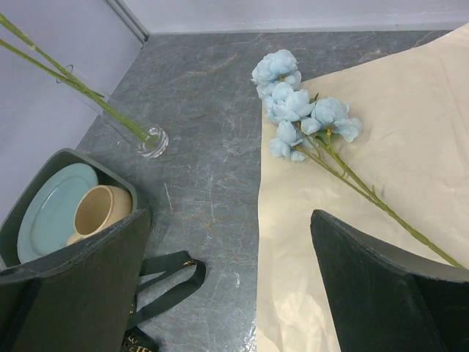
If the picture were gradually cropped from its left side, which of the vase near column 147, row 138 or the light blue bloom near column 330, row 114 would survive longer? the light blue bloom
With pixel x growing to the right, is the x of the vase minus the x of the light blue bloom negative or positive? negative
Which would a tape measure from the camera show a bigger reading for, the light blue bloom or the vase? the vase
